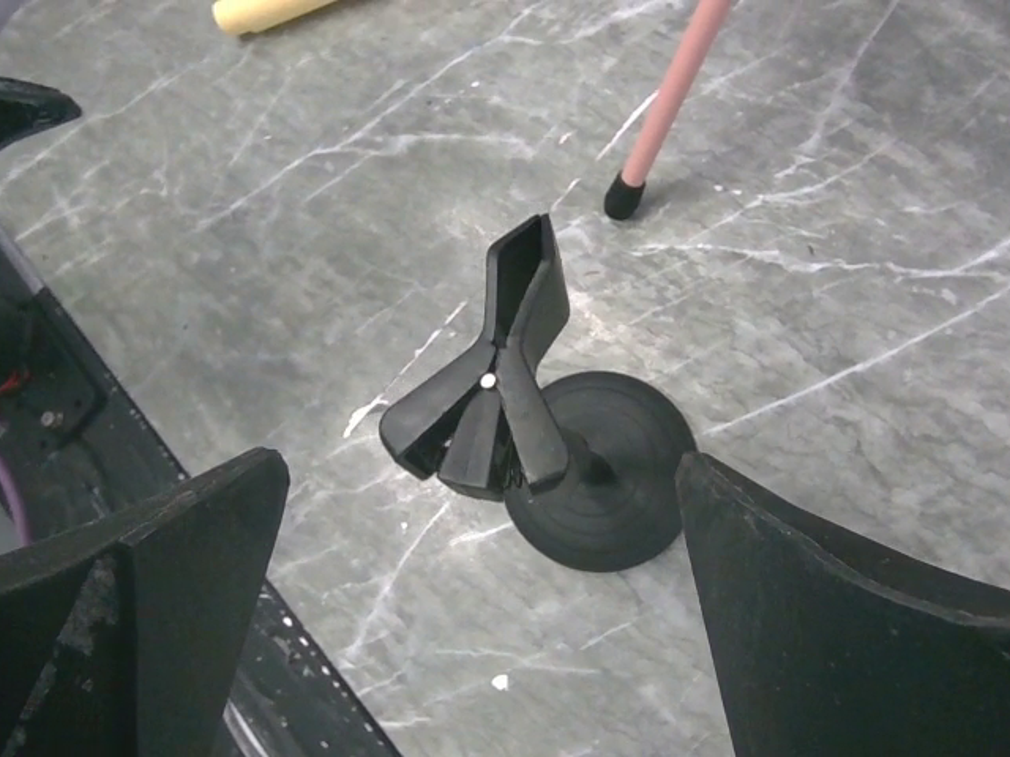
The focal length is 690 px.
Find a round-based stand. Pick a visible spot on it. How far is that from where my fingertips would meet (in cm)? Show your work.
Where the fingertips would meet: pixel (476, 461), depth ≈ 14.9 cm
Round-based stand: pixel (600, 524), depth ≈ 36.3 cm
Ahead = object depth - fingertip depth = 36.3 - 14.9 = 21.4 cm
Right of the fingertips ≈ 5.7 cm
Down from the fingertips ≈ 6.0 cm
Distance = sqrt(ahead^2 + right^2 + down^2) = sqrt(21.4^2 + 5.7^2 + 6.0^2) = 22.9 cm
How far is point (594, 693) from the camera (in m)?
0.366
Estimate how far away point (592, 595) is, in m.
0.374
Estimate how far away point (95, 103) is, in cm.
54.3
